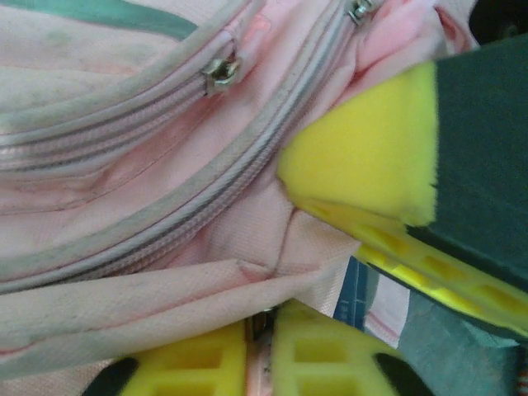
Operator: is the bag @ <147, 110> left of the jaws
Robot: yes
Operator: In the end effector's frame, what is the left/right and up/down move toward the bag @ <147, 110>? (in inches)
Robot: The in-plane displacement from the gripper axis to the bag @ <147, 110> amounts to 1.2 inches left and 2.2 inches up.
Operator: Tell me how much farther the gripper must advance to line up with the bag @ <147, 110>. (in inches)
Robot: The remaining forward travel before the fingers are even with the bag @ <147, 110> is 0.7 inches.
